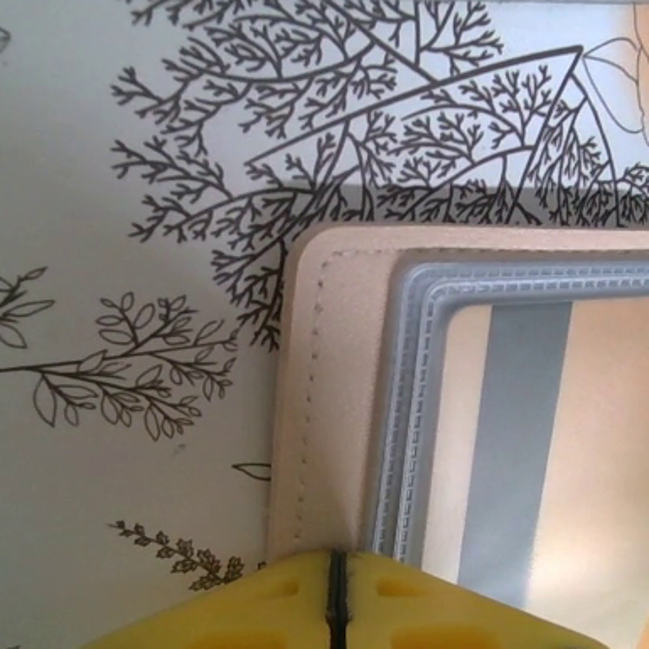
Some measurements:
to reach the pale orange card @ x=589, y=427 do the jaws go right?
yes
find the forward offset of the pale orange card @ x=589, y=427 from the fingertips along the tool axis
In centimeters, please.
1.8
